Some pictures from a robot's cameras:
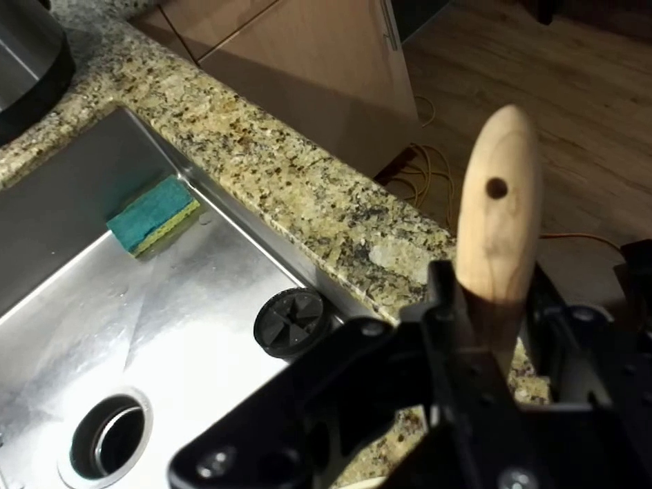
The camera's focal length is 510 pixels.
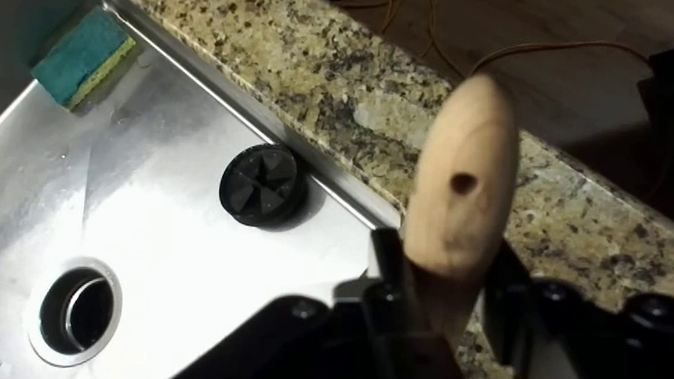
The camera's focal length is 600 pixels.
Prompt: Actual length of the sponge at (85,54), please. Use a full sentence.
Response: Based on the photo, the length of the sponge at (85,54) is estimated at 110 mm.

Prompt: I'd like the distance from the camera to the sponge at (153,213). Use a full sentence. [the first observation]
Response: Along the camera's viewing axis, the sponge at (153,213) is 694 mm out.

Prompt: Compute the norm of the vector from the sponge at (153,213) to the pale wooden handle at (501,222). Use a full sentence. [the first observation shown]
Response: The straight-line distance between the sponge at (153,213) and the pale wooden handle at (501,222) is 665 mm.

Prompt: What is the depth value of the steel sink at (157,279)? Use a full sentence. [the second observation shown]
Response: Along the camera's viewing axis, the steel sink at (157,279) is 607 mm out.

